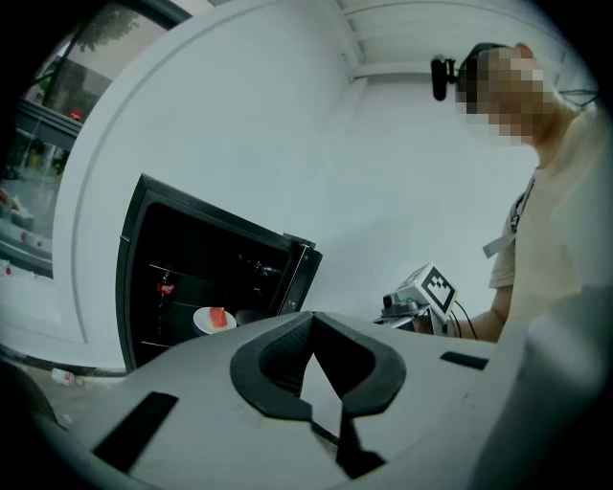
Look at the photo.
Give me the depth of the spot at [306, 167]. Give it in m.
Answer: about 0.852 m
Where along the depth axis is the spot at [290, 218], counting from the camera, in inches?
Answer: about 33.2 in
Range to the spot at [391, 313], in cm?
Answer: about 18.5 cm
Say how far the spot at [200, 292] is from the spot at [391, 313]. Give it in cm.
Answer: about 58.4 cm
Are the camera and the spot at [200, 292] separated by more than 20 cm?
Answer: yep
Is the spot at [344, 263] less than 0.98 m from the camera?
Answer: yep
